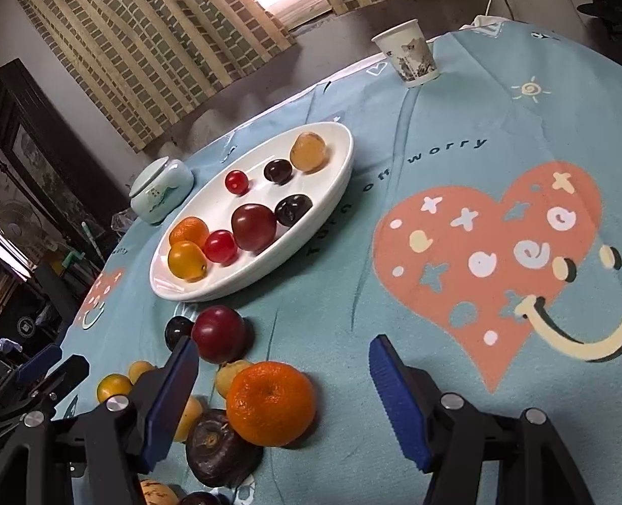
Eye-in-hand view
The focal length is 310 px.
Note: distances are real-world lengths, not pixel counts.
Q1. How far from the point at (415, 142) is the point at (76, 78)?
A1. 151.5 cm

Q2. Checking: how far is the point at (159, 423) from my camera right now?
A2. 6.9 cm

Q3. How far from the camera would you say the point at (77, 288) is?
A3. 239.1 cm

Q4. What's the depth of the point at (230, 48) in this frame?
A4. 86.0 cm

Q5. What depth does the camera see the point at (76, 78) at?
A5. 95.0 cm

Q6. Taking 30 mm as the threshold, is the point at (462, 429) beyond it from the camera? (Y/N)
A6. Y

